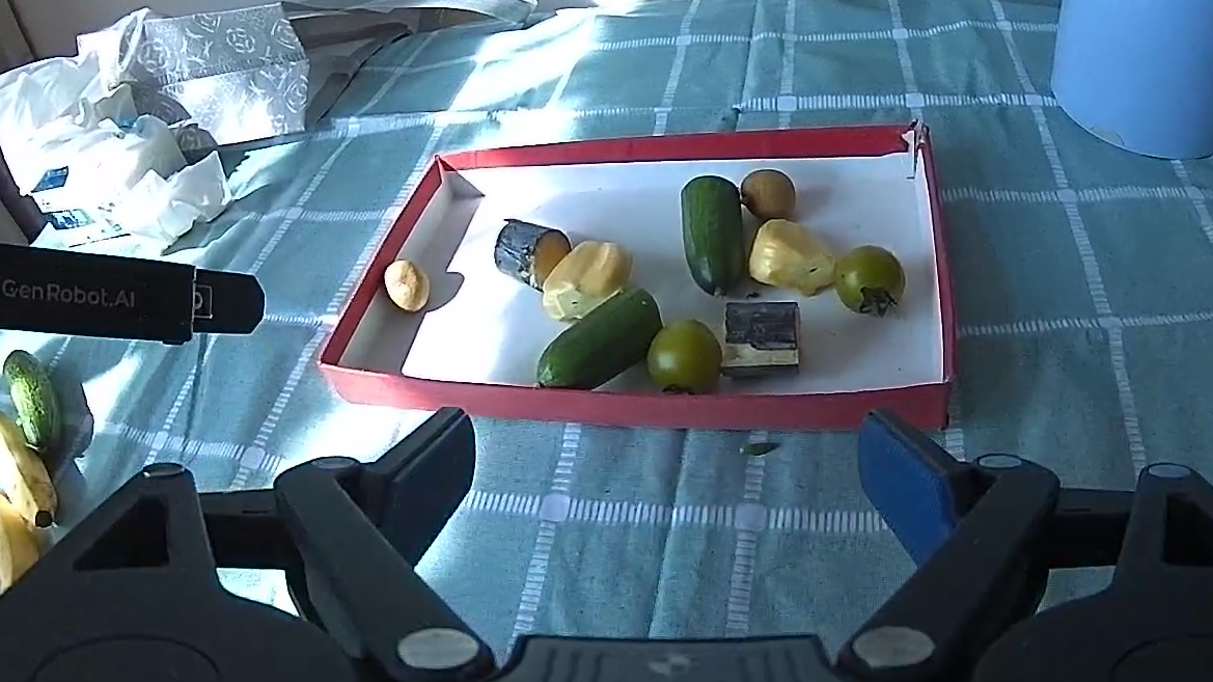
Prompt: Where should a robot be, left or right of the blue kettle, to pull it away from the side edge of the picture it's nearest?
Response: Left.

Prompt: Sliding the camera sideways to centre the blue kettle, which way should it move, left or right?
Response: Right.

